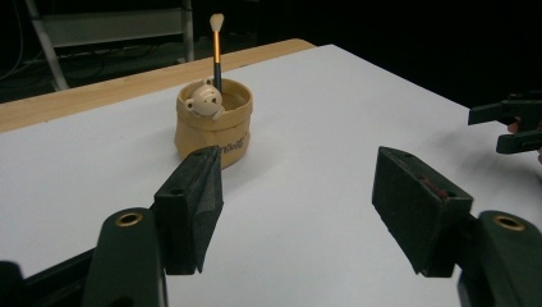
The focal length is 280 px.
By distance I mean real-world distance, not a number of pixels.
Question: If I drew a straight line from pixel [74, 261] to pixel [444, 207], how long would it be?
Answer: It comes to 0.088 m.

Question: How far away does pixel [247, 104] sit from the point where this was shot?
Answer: It's roughly 0.287 m from the lens.

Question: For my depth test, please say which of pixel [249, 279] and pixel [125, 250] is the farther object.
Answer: Pixel [249, 279] is further away.

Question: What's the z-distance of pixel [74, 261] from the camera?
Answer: That's 0.062 m.

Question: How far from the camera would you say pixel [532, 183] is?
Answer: About 0.383 m from the camera.

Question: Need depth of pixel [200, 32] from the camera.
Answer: I'd say 2.284 m.

